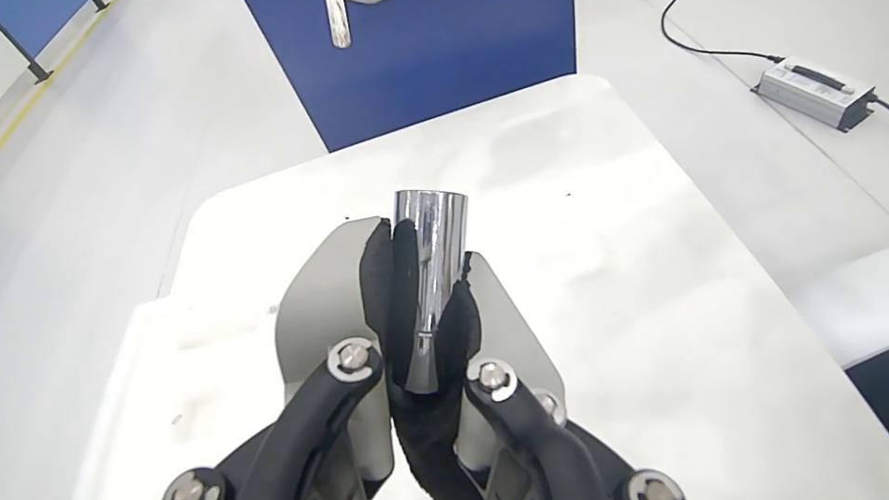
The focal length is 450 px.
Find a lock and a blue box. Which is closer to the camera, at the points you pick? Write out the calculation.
Lock: at (432, 231), depth ≈ 11.2 cm
Blue box: at (457, 43), depth ≈ 60.1 cm
Comparison: 11.2 < 60.1
Closer to the camera: lock
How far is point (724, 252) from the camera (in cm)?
38.0
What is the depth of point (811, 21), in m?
1.479
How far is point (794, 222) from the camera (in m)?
1.047
